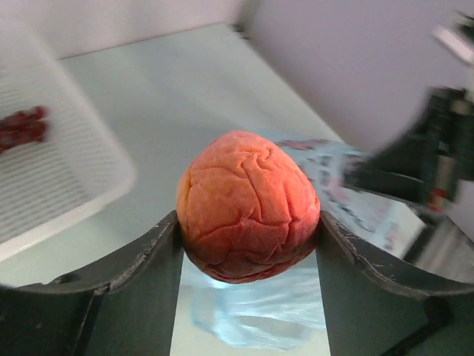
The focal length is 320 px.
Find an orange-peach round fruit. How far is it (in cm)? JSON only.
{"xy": [246, 198], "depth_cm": 11.2}
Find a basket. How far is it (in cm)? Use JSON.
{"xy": [13, 200], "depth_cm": 43.8}
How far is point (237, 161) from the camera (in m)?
0.118
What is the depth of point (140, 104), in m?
0.604
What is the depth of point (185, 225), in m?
0.120
